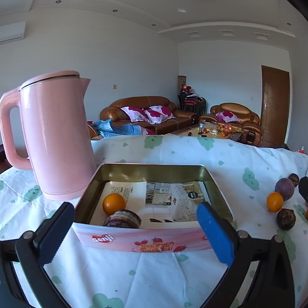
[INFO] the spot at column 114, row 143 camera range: 367 millimeters
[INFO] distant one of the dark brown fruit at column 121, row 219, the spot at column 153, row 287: The dark brown fruit at column 121, row 219
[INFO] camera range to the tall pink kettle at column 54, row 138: 201 millimeters
